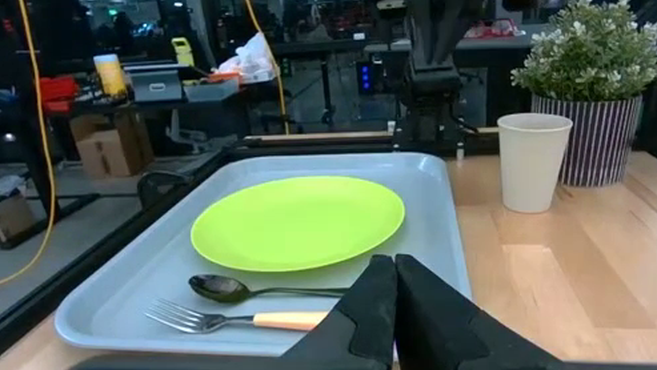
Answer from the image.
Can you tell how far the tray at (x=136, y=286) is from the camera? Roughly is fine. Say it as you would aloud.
seventeen inches
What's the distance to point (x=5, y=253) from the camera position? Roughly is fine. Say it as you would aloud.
one hundred four inches
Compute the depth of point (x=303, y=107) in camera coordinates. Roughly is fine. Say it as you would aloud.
one hundred thirty-four inches
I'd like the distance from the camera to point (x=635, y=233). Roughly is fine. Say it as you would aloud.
eighteen inches
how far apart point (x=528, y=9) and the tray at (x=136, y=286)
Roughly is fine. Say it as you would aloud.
nineteen inches
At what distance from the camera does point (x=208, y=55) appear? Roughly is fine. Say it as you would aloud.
one hundred thirty-seven inches
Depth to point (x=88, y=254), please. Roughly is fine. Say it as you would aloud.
nineteen inches
